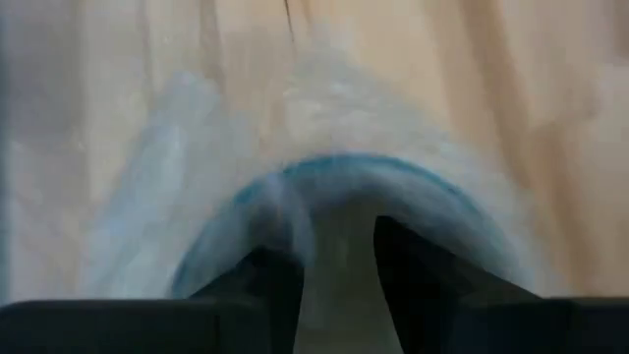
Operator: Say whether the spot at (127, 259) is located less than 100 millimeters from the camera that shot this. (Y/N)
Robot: N.
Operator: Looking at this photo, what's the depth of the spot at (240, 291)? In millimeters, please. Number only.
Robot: 58
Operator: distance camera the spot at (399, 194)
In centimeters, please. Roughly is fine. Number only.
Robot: 18
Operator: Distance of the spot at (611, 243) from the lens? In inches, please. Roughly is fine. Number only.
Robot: 7
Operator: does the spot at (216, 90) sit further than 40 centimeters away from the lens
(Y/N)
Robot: N.
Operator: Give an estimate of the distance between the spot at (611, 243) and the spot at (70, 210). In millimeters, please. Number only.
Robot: 315
